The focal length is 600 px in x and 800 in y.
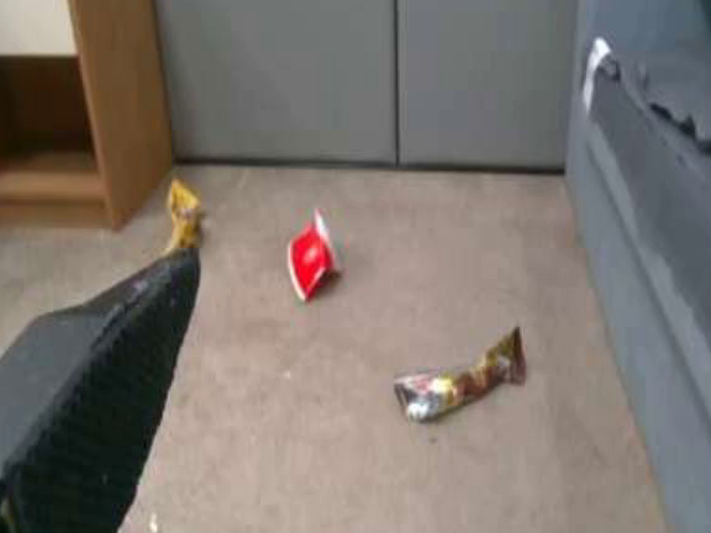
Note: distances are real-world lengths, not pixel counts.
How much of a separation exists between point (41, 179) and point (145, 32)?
324mm

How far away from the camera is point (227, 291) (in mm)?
1086

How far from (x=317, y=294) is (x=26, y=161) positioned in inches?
30.86

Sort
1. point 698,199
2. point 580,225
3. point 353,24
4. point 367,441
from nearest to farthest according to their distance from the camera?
point 698,199 → point 367,441 → point 580,225 → point 353,24

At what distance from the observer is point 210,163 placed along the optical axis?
1.540 metres

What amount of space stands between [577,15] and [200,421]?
1026 millimetres

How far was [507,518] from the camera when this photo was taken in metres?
0.679

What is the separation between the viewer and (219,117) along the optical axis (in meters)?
1.536

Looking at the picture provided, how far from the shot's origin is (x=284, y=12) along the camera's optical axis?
4.630ft

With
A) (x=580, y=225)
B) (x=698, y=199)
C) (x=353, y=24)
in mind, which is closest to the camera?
(x=698, y=199)

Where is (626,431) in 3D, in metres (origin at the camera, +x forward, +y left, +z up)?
(0.769, -0.358, -0.164)

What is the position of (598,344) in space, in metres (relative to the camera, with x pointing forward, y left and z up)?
(0.915, -0.380, -0.092)

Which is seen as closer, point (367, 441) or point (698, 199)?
point (698, 199)

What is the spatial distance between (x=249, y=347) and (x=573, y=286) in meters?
0.557

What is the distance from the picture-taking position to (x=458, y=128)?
4.797ft

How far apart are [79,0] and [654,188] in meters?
1.018

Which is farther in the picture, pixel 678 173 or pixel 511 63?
pixel 511 63

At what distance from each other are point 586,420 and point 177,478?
0.531 metres

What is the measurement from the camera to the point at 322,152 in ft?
5.062

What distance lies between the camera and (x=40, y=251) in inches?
48.88

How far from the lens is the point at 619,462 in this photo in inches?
28.73

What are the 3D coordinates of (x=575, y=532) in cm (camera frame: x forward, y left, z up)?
(65.6, -24.6, -22.3)

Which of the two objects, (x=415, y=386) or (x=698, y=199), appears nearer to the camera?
(x=698, y=199)
